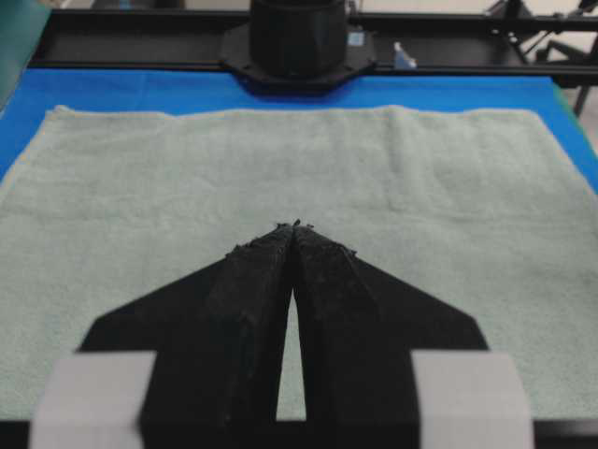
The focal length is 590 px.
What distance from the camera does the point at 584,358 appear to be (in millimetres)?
88

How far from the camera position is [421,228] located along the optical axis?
0.46 m

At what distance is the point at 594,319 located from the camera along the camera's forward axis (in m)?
0.09

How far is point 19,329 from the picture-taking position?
9.3cm

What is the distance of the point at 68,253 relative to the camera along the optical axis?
0.44 metres

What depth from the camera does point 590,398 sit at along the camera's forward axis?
0.291ft

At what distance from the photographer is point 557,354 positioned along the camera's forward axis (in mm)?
88

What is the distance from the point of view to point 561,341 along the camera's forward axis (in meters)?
0.09
